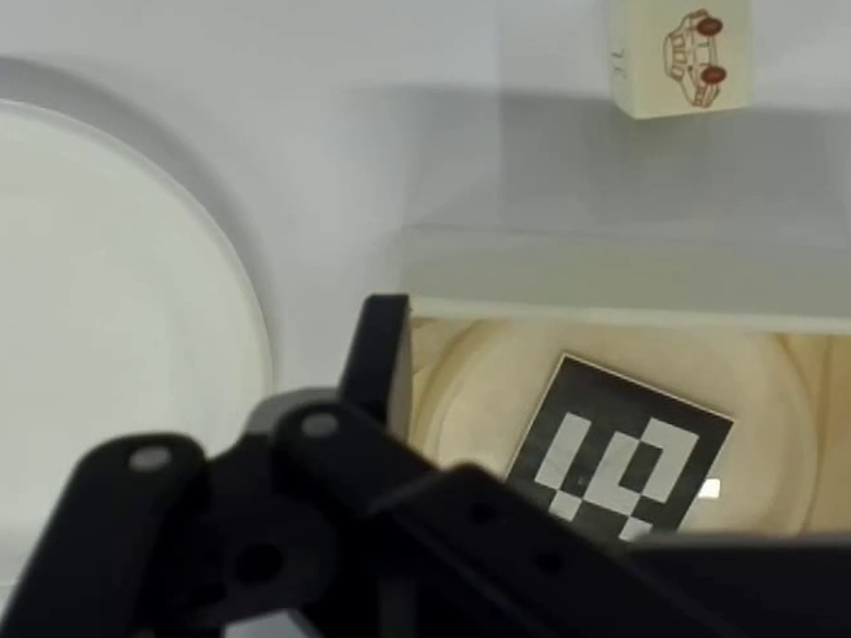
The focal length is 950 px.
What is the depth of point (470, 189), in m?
0.260
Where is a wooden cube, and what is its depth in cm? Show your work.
Location: (677, 26)
Edge pixels: (610, 58), (751, 45)
Size in pixels = √((751 − 610)² + (58 − 45)²) = 142 px
Actual size ≈ 3.5 cm
Depth = focal length × actual size / size in pixels = 950 × 3.5 / 142 = 23.4 cm
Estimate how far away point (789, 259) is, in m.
0.256
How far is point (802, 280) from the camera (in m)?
0.234
